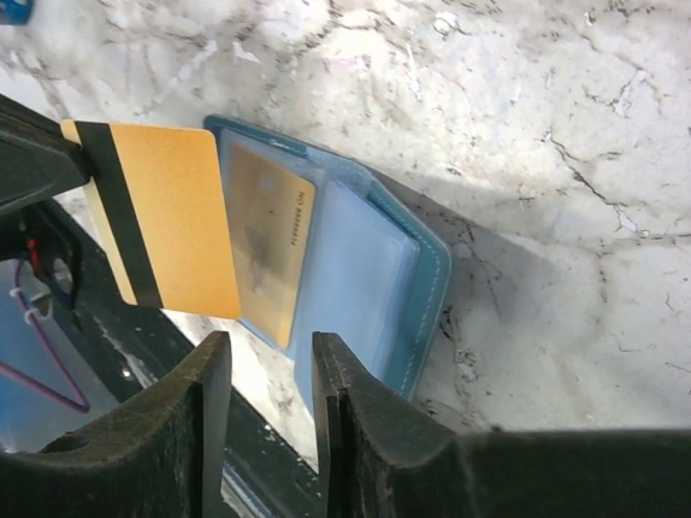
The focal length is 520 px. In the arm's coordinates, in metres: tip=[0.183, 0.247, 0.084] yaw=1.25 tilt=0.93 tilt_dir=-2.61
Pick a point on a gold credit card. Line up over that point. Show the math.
Gold credit card: pixel (269, 200)
Going straight down, the gripper lands at: (364, 302)
Error right in the picture: about -0.064 m
Error up in the picture: about 0.025 m
Picture right, in the arm's axes = (cos(yaw), sin(yaw)) = (cos(1.25), sin(1.25)) = (0.315, 0.949)
Picture up, in the arm's axes = (-sin(yaw), cos(yaw)) = (-0.949, 0.315)
Move = error right * picture right + error up * picture up = -0.064 * (0.315, 0.949) + 0.025 * (-0.949, 0.315) = (-0.044, -0.053) m
Target = tip + move = (0.183, 0.247) + (-0.044, -0.053) = (0.139, 0.194) m
Length of the move = sqrt((-0.044)^2 + (-0.053)^2) = 0.069 m
Lined up to begin with (within 0.02 m)? 0.069 >= 0.02, so no
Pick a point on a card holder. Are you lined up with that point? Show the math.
Card holder: pixel (376, 260)
Going straight down, the gripper lands at: (364, 302)
Error right in the picture: about 0.003 m
Error up in the picture: about 0.015 m
Picture right, in the arm's axes = (cos(yaw), sin(yaw)) = (cos(1.25), sin(1.25)) = (0.315, 0.949)
Picture up, in the arm's axes = (-sin(yaw), cos(yaw)) = (-0.949, 0.315)
Move = error right * picture right + error up * picture up = 0.003 * (0.315, 0.949) + 0.015 * (-0.949, 0.315) = (-0.013, 0.008) m
Target = tip + move = (0.183, 0.247) + (-0.013, 0.008) = (0.170, 0.255) m
Length of the move = sqrt((-0.013)^2 + 0.008^2) = 0.015 m
Lined up (within 0.02 m)? 0.015 < 0.02, so yes
